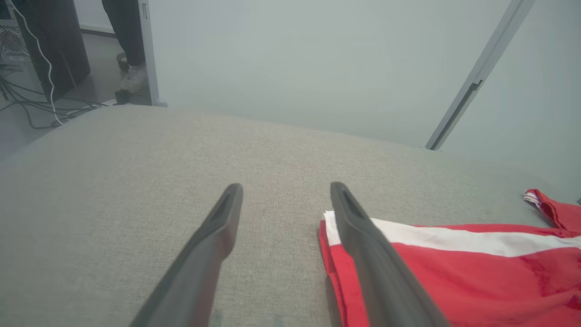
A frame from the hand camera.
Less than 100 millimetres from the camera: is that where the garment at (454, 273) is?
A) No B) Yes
A)
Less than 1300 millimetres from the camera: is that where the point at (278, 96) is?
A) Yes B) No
A)
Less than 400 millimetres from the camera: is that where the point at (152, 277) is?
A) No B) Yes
B)
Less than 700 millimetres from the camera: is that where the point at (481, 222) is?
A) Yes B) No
A)
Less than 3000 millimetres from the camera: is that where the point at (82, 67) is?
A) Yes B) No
A)
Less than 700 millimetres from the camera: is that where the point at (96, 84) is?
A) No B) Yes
A)
